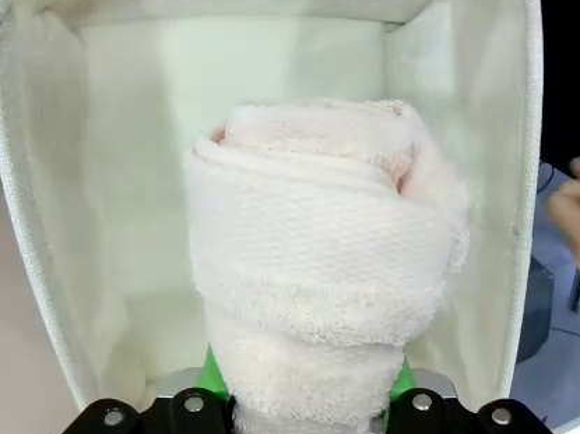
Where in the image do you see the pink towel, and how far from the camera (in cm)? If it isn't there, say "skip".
<313, 236>, 10 cm

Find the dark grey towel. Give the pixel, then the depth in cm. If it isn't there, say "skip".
skip

